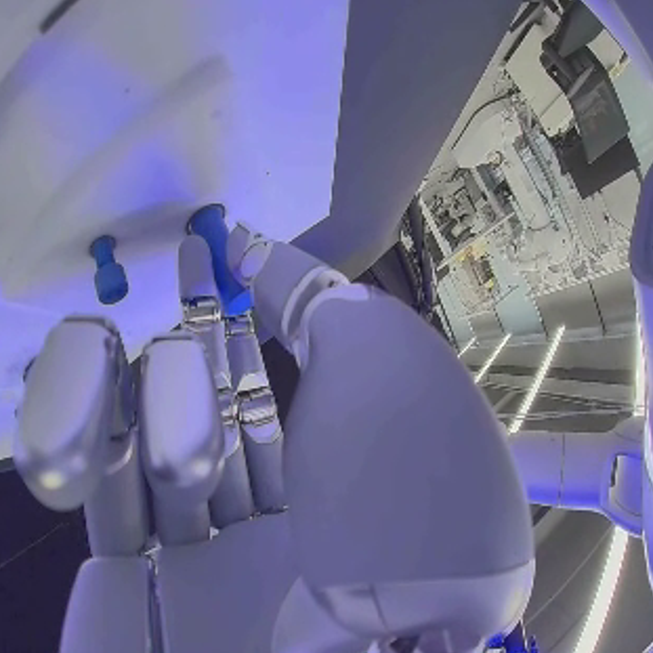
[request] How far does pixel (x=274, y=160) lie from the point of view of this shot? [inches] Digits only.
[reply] 5.3
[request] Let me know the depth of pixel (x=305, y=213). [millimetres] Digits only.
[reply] 213
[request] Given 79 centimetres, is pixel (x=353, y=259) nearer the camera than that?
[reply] yes
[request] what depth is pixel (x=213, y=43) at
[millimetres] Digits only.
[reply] 65
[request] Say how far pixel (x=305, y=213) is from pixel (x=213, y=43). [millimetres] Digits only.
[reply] 149
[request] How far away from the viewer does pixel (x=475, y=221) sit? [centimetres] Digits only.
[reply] 342.7
